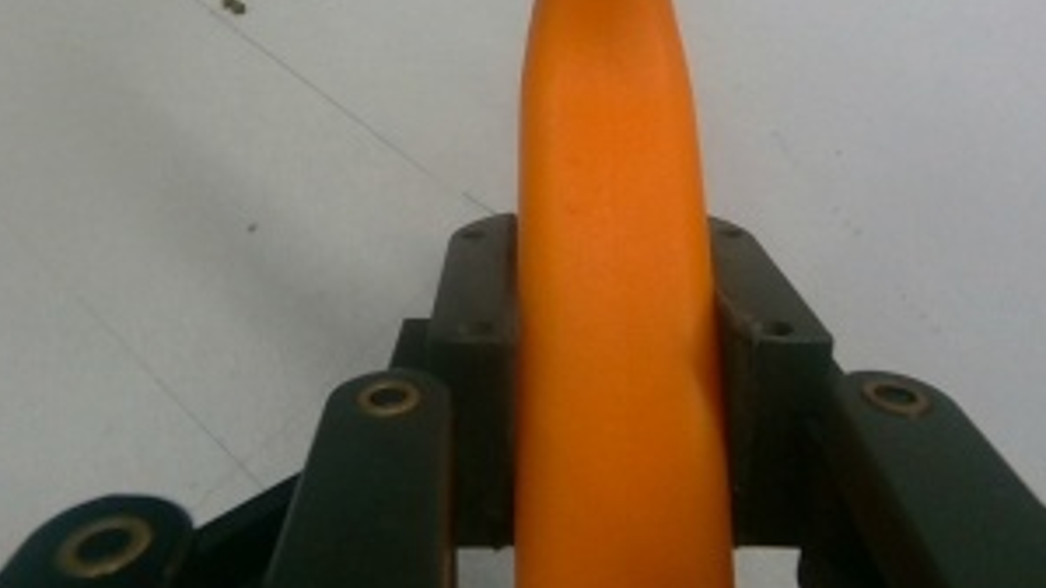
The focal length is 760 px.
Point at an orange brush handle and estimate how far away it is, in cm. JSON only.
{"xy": [624, 488], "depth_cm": 7.6}
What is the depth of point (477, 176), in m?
0.229
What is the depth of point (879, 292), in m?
0.216
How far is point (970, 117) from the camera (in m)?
0.255
